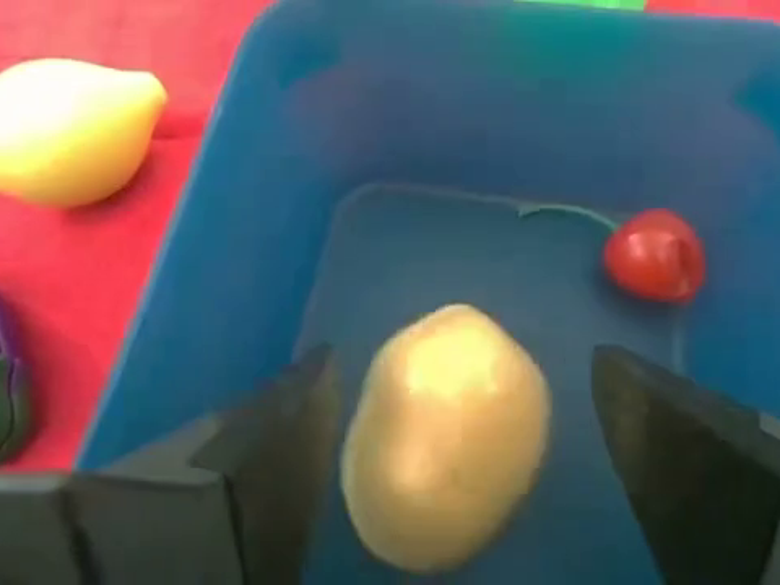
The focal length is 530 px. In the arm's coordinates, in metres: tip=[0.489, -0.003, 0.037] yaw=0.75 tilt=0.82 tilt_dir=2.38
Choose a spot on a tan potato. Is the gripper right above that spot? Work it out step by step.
Tan potato: pixel (444, 431)
Spot straight below the gripper: (457, 381)
Gap right in the image ~ -0.004 m
Gap up in the image ~ -0.010 m
Image right, in the arm's axes = (cos(yaw), sin(yaw)) = (cos(0.75), sin(0.75)) = (0.732, 0.682)
Image up, in the arm's axes = (-sin(yaw), cos(yaw)) = (-0.682, 0.732)
Move = gap right * image right + gap up * image up = -0.004 * (0.732, 0.682) + (-0.010) * (-0.682, 0.732) = (0.004, -0.010) m
New position = tip + move = (0.489, -0.003) + (0.004, -0.010) = (0.493, -0.013) m
Distance to move = sqrt(0.004**2 + (-0.010)**2) = 0.011 m
Lined up (within 0.02 m)? 0.011 < 0.02, so yes
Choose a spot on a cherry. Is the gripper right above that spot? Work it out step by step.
Cherry: pixel (654, 257)
Spot straight below the gripper: (457, 381)
Gap right in the image ~ 0.055 m
Gap up in the image ~ 0.039 m
Image right, in the arm's axes = (cos(yaw), sin(yaw)) = (cos(0.75), sin(0.75)) = (0.732, 0.682)
Image up, in the arm's axes = (-sin(yaw), cos(yaw)) = (-0.682, 0.732)
Move = gap right * image right + gap up * image up = 0.055 * (0.732, 0.682) + 0.039 * (-0.682, 0.732) = (0.014, 0.066) m
New position = tip + move = (0.489, -0.003) + (0.014, 0.066) = (0.503, 0.063) m
Distance to move = sqrt(0.014**2 + 0.066**2) = 0.067 m
Lined up (within 0.02 m)? 0.067 >= 0.02, so no
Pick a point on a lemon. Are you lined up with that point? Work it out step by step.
Lemon: pixel (60, 132)
Spot straight below the gripper: (457, 381)
Gap right in the image ~ -0.115 m
Gap up in the image ~ 0.078 m
Image right, in the arm's axes = (cos(yaw), sin(yaw)) = (cos(0.75), sin(0.75)) = (0.732, 0.682)
Image up, in the arm's axes = (-sin(yaw), cos(yaw)) = (-0.682, 0.732)
Move = gap right * image right + gap up * image up = -0.115 * (0.732, 0.682) + 0.078 * (-0.682, 0.732) = (-0.137, -0.021) m
New position = tip + move = (0.489, -0.003) + (-0.137, -0.021) = (0.352, -0.024) m
Distance to move = sqrt((-0.137)**2 + (-0.021)**2) = 0.139 m
Lined up (within 0.02 m)? 0.139 >= 0.02, so no
